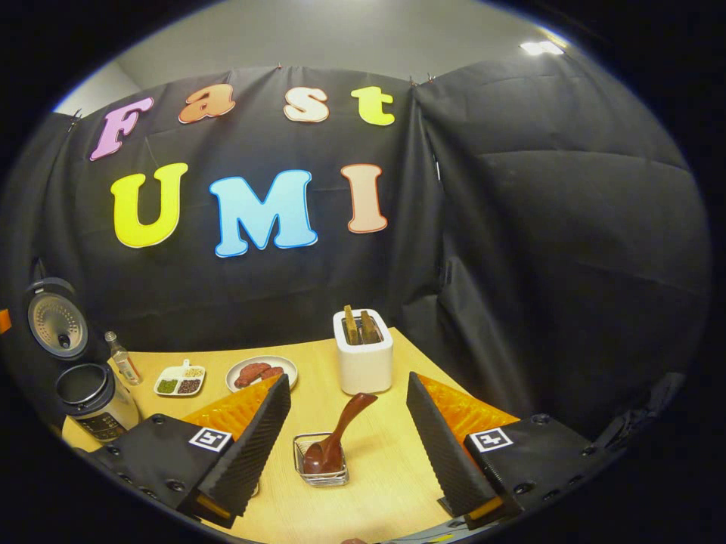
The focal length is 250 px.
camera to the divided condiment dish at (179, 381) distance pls 47.8 cm.
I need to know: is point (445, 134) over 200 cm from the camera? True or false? False.
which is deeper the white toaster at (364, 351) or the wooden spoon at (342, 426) The white toaster.
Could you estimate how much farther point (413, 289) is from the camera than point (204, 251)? 34.7 cm.
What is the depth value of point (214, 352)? 69.8 cm.
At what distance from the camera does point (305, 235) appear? 85.7 cm.
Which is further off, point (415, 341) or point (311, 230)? Point (415, 341).
